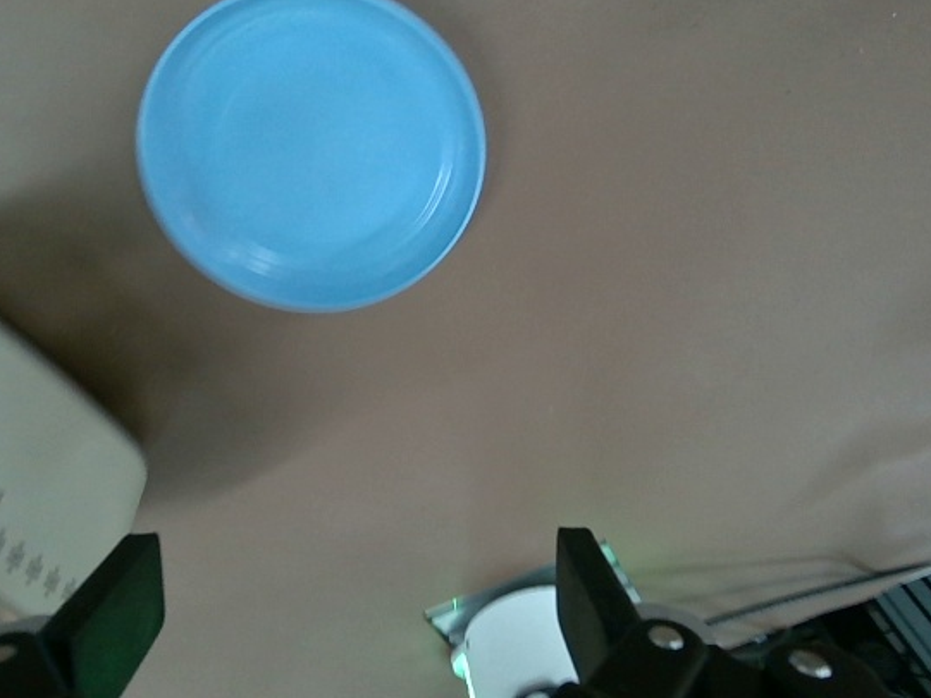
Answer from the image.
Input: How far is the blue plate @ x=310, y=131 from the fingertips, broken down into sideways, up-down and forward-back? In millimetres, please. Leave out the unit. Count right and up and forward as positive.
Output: [-47, 137, 244]
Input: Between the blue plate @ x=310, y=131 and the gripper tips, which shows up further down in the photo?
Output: the gripper tips
